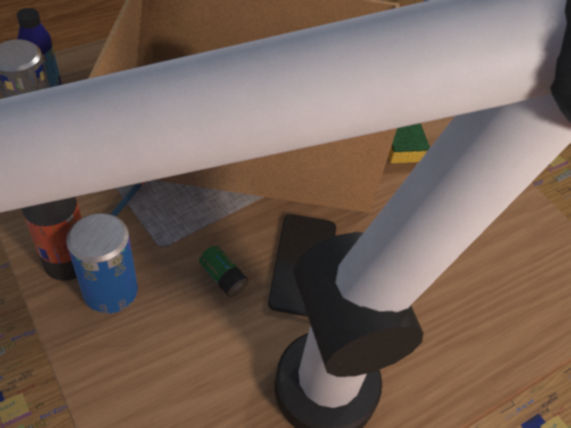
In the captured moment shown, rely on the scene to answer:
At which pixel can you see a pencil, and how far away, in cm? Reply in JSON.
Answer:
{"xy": [127, 199], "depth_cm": 87.8}

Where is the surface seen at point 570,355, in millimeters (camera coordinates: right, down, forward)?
(357, 177, 805)

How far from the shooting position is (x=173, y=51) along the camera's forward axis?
3.447 ft

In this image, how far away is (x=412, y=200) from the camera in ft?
1.558

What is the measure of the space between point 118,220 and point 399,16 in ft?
1.468

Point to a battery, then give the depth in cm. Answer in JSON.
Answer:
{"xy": [223, 270], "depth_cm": 79.7}

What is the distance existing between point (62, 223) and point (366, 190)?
1.293 feet

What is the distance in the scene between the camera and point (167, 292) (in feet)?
2.648

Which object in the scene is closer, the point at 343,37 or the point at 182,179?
the point at 343,37

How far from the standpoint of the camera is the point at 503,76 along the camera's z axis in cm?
36.2

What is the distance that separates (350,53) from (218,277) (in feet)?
1.584

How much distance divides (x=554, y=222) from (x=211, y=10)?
0.600 meters

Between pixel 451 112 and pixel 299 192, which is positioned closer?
pixel 451 112

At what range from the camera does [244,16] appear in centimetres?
98.2

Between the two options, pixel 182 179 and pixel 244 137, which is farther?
pixel 182 179

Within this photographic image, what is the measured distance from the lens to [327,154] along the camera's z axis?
0.831 m

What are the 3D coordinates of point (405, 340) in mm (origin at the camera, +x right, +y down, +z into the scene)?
(105, 110, 561)

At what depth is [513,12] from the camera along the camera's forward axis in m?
0.355

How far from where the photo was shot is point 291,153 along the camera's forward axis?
32.99 inches
